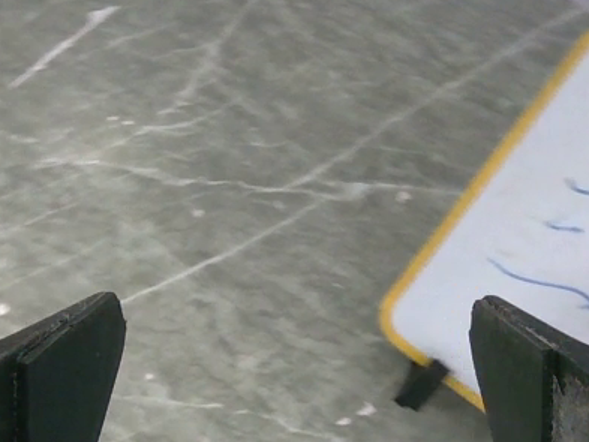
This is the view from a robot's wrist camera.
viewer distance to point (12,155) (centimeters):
40
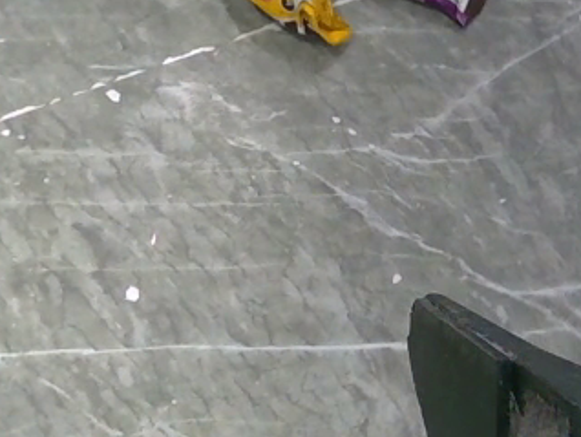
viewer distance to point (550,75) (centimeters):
43
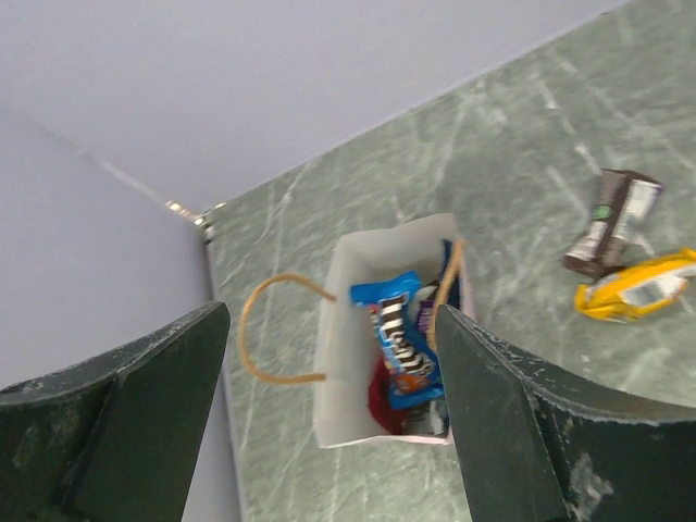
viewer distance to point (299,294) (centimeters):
56
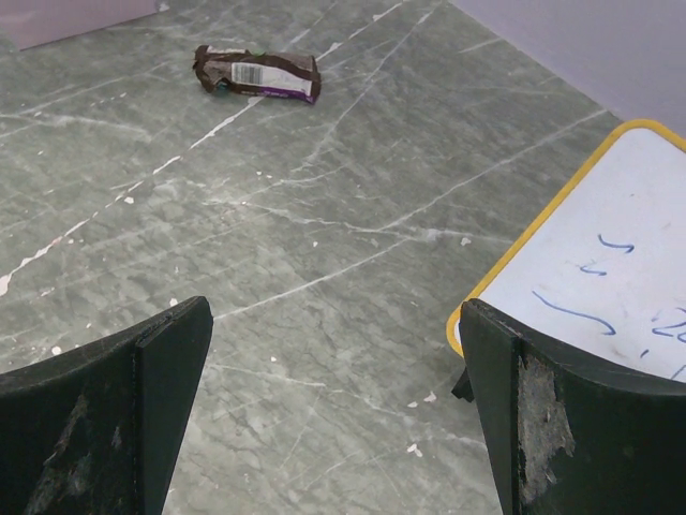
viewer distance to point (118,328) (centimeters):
34
